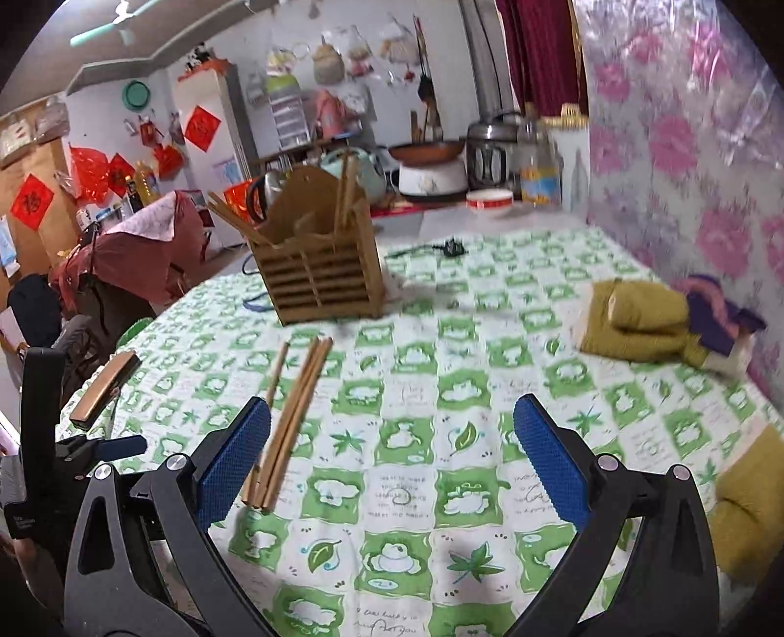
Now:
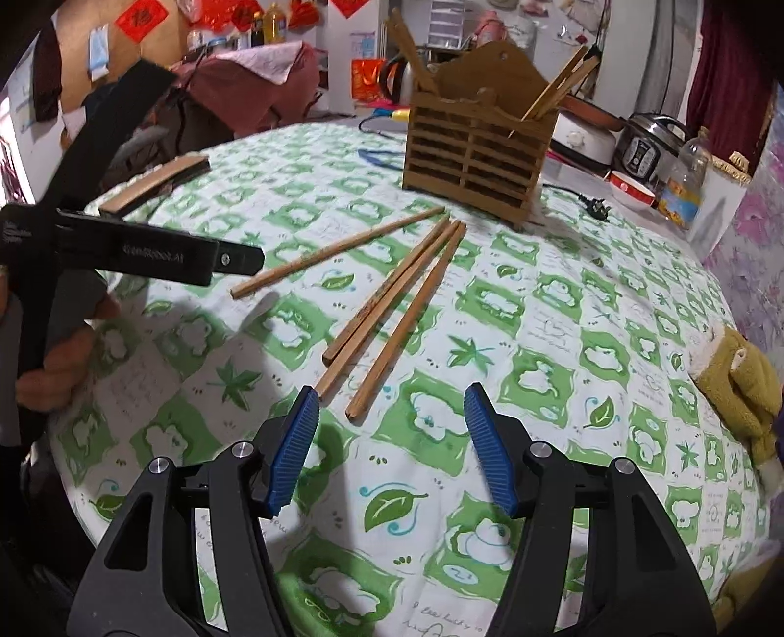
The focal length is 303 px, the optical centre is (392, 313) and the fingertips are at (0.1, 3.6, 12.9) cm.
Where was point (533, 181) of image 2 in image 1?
[369, 272]
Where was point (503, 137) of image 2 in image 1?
[329, 255]
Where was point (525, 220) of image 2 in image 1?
[382, 304]
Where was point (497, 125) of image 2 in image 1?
[320, 248]
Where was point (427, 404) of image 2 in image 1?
[326, 486]
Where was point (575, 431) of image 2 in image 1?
[443, 461]
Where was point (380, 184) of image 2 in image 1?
[265, 330]
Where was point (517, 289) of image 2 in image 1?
[377, 374]
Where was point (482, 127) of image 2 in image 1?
[310, 254]
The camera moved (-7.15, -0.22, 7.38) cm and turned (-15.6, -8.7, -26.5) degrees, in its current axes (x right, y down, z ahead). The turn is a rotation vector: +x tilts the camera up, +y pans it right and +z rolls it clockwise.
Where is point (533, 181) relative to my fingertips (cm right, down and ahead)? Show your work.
Same point in image 1: (369, 272)
Lens distortion: too large to triangulate
Depth by eye ≈ 24.7 cm
Right of the camera ≈ 13.5 cm
Down from the camera ≈ -12.7 cm
From the fingertips = (right, down, depth) − fingertips = (13.5, -12.7, 24.7) − (0.1, 3.6, 12.9) = (13.4, -16.3, 11.8) cm
Is that point where the fingertips would close? no
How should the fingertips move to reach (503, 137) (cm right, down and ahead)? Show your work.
Same point in image 1: (329, 255)
Lens distortion: too large to triangulate
Depth by eye ≈ 23.6 cm
Right of the camera ≈ 10.4 cm
Down from the camera ≈ -16.5 cm
From the fingertips = (right, down, depth) − fingertips = (10.4, -16.5, 23.6) − (0.1, 3.6, 12.9) = (10.3, -20.1, 10.7) cm
Is that point where the fingertips would close? no
